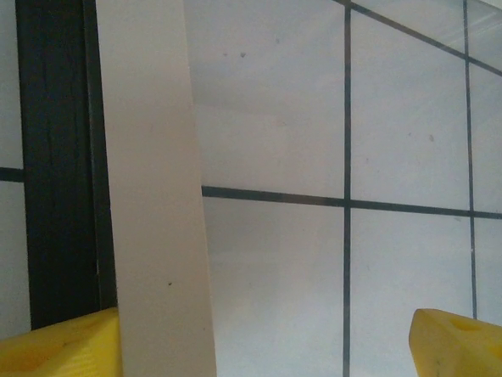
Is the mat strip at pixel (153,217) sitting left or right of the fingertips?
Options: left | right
left
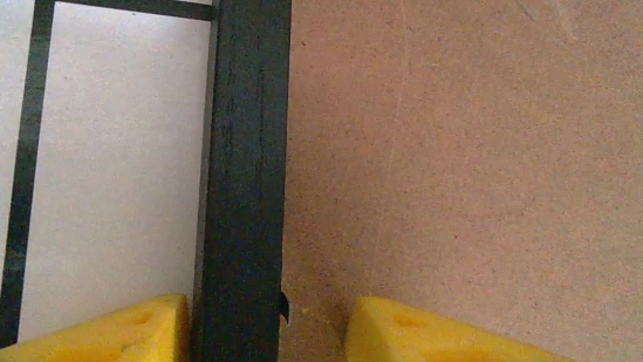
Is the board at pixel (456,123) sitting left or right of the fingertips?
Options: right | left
right
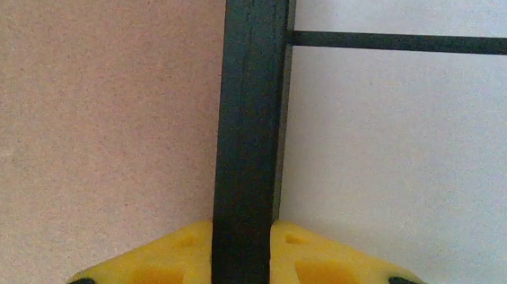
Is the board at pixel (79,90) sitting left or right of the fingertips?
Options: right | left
left
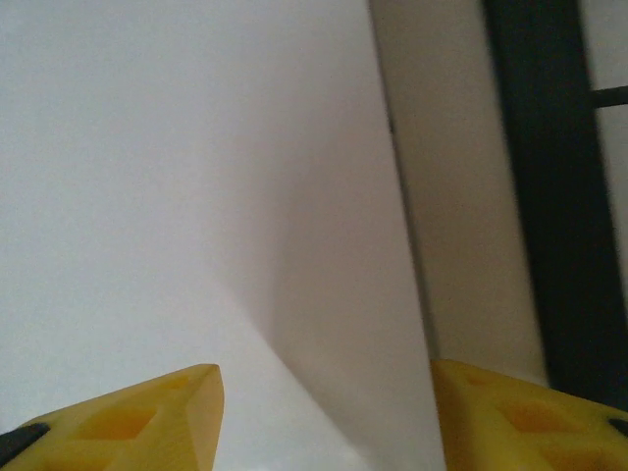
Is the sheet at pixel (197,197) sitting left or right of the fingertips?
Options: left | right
left
